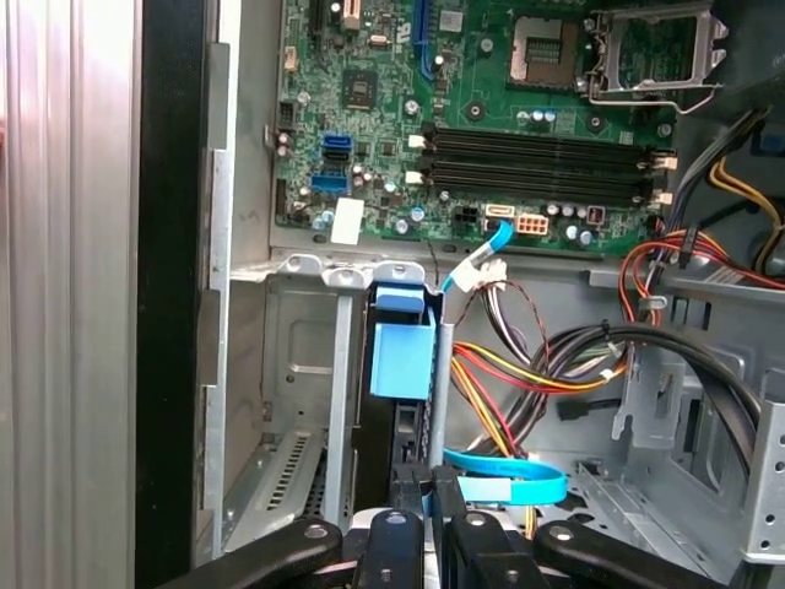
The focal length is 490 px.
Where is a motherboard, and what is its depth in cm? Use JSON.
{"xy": [445, 113], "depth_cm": 29.7}
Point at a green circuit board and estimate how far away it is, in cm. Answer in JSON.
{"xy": [472, 95], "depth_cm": 29.6}
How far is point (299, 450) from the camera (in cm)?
29.5
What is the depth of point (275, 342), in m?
0.326
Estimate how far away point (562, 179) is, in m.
0.297
